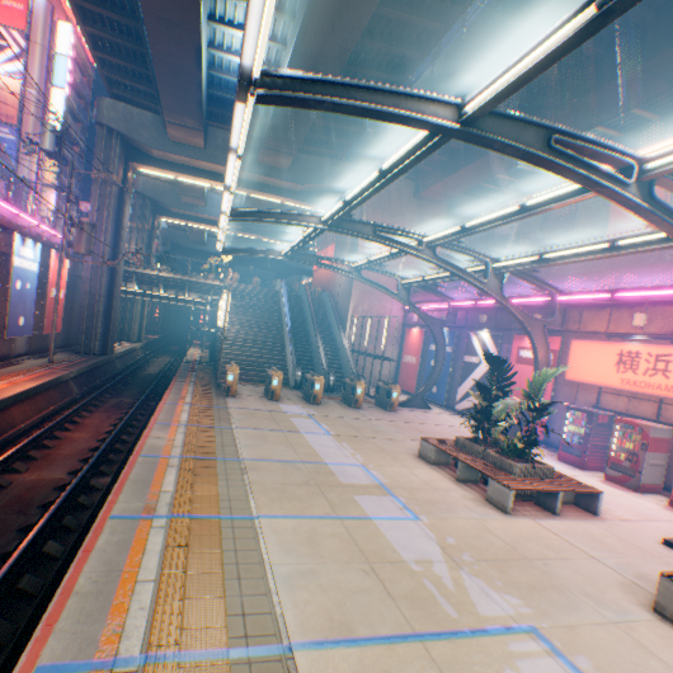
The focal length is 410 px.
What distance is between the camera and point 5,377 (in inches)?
585

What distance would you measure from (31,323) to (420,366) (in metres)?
21.7

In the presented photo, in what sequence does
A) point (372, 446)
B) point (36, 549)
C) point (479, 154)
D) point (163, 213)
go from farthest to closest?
point (163, 213)
point (479, 154)
point (372, 446)
point (36, 549)

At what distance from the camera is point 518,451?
33.6ft

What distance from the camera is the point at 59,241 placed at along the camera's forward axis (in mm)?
23539

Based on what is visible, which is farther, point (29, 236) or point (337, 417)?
point (29, 236)

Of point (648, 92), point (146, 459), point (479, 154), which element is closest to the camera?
point (146, 459)

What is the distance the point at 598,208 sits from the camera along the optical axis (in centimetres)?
4375

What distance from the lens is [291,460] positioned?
10.3m

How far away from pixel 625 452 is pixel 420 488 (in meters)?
7.54

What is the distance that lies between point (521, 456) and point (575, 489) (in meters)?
1.47

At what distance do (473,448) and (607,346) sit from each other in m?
7.19

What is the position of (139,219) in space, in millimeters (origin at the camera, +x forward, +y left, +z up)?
(37844, 18498, 10860)

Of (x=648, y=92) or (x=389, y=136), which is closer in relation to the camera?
(x=648, y=92)

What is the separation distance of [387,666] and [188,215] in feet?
138

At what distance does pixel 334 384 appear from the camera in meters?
23.3

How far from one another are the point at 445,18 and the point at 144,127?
18.1 metres

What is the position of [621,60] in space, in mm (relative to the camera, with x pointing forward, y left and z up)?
(15639, -10162, 9819)

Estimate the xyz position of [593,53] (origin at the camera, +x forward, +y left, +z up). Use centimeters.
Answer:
(1633, -958, 1051)

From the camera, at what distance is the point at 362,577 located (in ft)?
18.4

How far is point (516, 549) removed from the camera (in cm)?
726

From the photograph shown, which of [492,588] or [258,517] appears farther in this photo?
[258,517]

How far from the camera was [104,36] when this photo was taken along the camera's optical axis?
1881 centimetres
